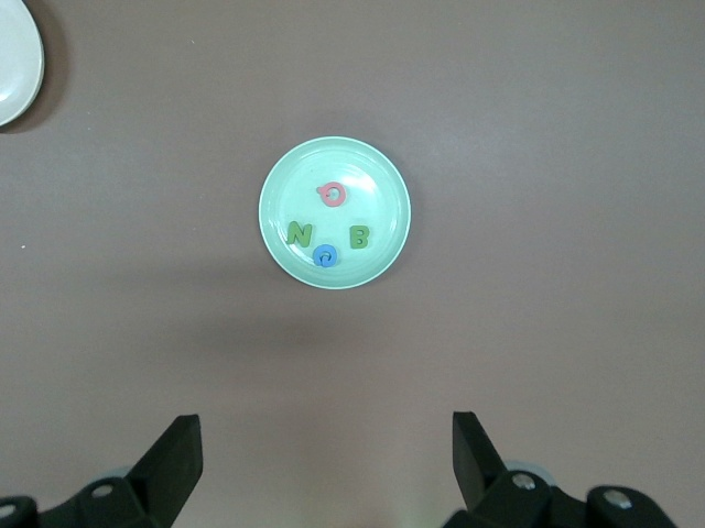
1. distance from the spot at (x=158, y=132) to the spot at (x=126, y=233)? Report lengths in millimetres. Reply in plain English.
As the crow flies, the spot at (x=158, y=132) to the spot at (x=126, y=233) is 148 mm.
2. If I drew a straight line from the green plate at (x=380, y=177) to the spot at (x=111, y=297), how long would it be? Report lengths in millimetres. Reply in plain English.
The distance separating the green plate at (x=380, y=177) and the spot at (x=111, y=297) is roughly 420 mm.
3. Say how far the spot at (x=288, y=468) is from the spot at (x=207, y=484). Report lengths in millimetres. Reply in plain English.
In the real scene, the spot at (x=288, y=468) and the spot at (x=207, y=484) are separated by 130 mm, point to point.
